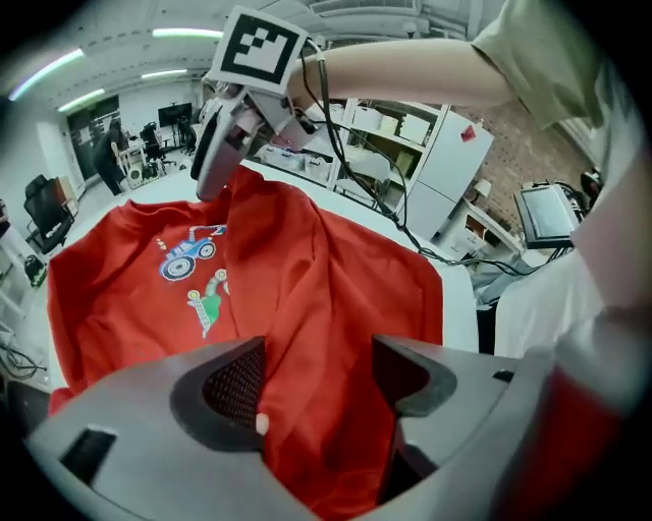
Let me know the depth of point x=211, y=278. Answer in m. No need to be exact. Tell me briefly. The depth is 0.15 m.
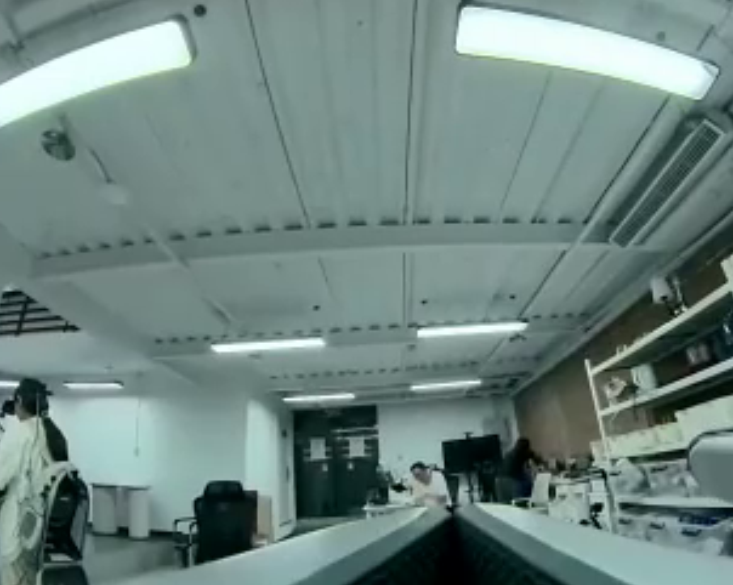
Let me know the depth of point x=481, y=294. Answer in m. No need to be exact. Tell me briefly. The depth is 3.41 m.
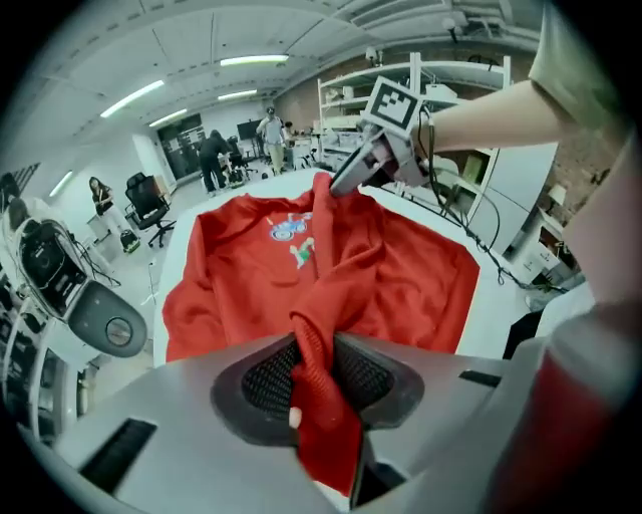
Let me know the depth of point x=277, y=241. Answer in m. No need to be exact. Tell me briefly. The depth is 0.27 m.
